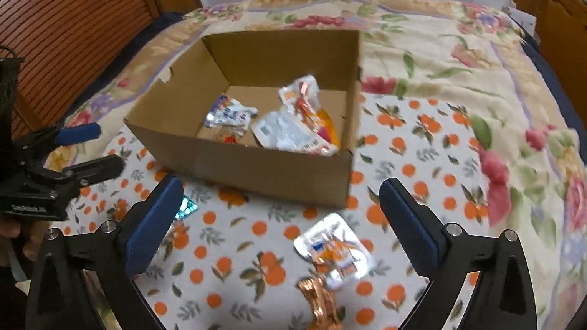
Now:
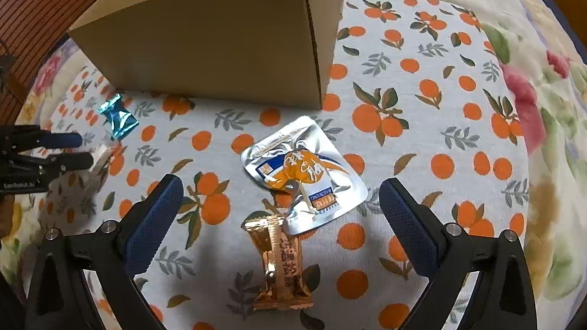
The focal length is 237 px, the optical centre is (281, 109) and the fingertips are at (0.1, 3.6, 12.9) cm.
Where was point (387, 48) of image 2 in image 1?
[393, 155]
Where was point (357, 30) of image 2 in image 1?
[371, 138]
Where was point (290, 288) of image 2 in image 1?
[329, 319]
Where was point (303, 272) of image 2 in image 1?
[336, 310]
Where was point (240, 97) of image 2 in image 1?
[285, 196]
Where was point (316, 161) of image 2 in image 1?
[343, 245]
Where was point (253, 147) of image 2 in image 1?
[302, 236]
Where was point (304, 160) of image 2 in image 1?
[337, 246]
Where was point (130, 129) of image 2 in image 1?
[190, 211]
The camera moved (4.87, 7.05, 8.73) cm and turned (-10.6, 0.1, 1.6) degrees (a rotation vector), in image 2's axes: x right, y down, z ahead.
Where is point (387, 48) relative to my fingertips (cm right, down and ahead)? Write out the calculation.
Same point in image 1: (393, 155)
Lens distortion: too large to triangulate
Estimated depth ≈ 23.2 cm
Right of the camera ≈ 11.5 cm
Down from the camera ≈ -6.6 cm
From the fingertips = (right, down, depth) - fingertips = (11.5, -6.6, 23.2) - (0.1, 3.6, 12.9) = (11.4, -10.2, 10.3) cm
Between the fingers? no
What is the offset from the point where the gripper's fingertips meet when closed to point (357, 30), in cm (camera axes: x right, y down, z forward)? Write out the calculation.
Same point in image 1: (371, 138)
Lens distortion: too large to triangulate
Estimated depth ≈ 25.7 cm
Right of the camera ≈ 9.0 cm
Down from the camera ≈ -9.3 cm
From the fingertips = (right, down, depth) - fingertips = (9.0, -9.3, 25.7) - (0.1, 3.6, 12.9) = (8.9, -12.9, 12.8) cm
Between the fingers? no
